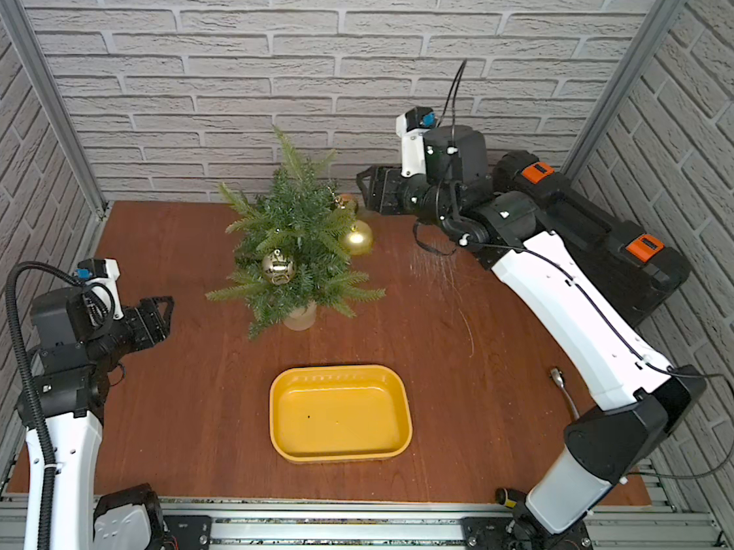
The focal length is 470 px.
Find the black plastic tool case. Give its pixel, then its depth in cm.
(650, 271), 77.0 cm
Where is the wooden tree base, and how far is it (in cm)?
(302, 318), 97.8 cm
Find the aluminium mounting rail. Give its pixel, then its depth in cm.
(620, 542), 77.3 cm
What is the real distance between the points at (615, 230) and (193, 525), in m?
0.86
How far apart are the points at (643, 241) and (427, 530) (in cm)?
60.3
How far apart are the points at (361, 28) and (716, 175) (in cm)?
65.4
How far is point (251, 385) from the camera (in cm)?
92.3
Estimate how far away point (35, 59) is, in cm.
93.4
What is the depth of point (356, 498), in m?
0.80
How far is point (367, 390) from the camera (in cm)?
91.6
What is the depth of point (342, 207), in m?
0.77
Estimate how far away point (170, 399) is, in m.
0.91
